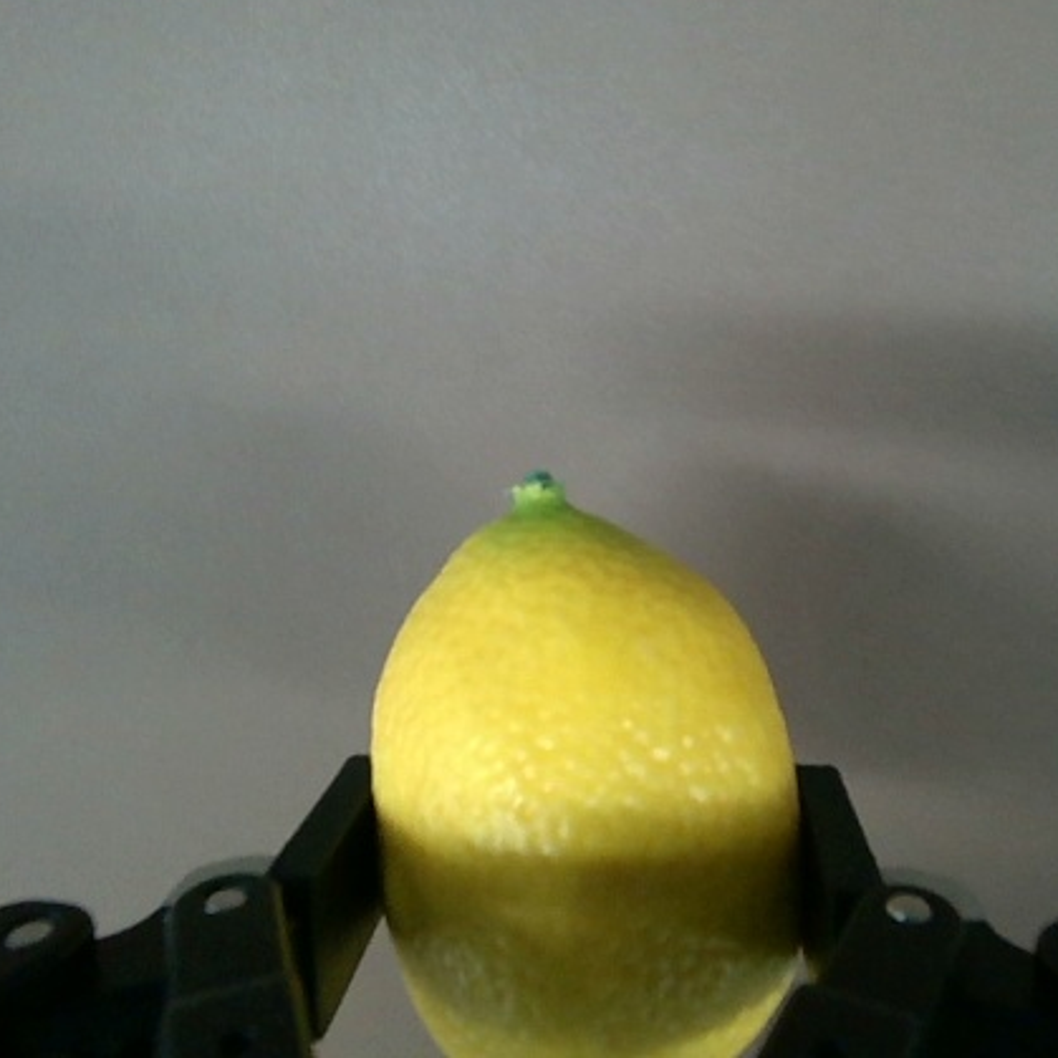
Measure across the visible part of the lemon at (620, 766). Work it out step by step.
True size ≈ 5.8 cm
Edges: (374, 766), (794, 766)
Size in pixels = 794 − 374 = 420 px
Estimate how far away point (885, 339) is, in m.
0.27
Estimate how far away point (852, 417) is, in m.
0.27
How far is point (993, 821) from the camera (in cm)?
29.1
